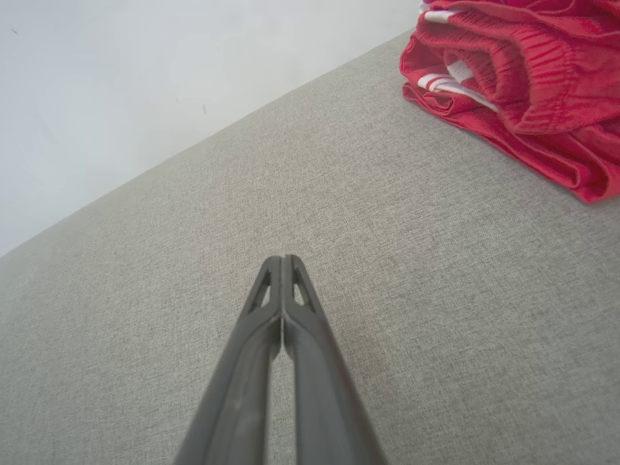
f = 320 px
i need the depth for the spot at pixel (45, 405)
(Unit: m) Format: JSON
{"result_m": 0.20}

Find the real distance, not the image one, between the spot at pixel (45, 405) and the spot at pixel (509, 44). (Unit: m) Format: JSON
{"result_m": 0.36}

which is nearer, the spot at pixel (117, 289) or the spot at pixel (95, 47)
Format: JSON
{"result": "spot at pixel (117, 289)"}

